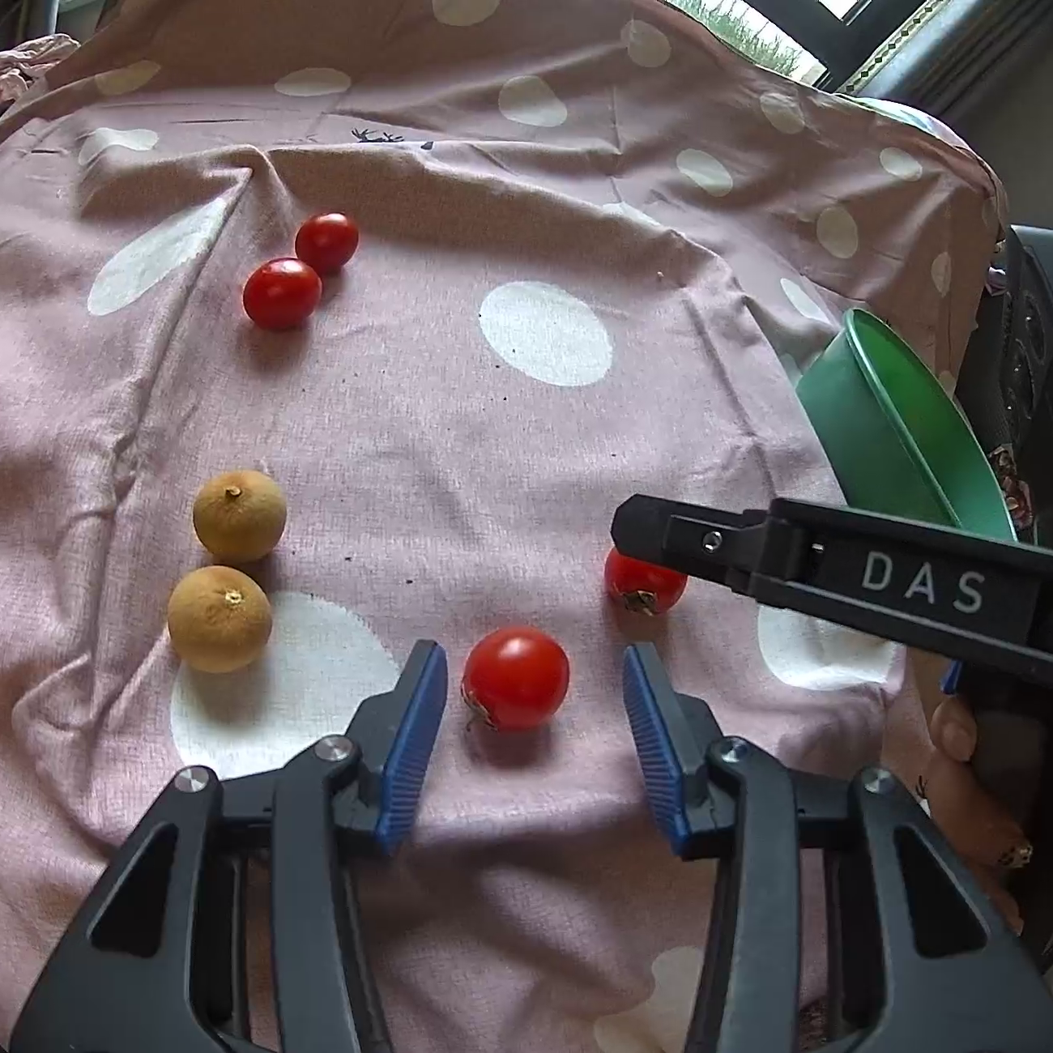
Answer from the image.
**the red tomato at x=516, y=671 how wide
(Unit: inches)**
roughly 1.0 inches

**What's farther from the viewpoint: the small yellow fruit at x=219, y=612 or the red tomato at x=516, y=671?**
the red tomato

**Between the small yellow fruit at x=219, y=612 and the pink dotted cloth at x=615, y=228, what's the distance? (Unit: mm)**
roughly 265 millimetres

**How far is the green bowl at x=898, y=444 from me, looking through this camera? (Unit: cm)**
roughly 17.1 centimetres

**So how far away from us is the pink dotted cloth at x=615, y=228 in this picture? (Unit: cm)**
roughly 24.1 centimetres

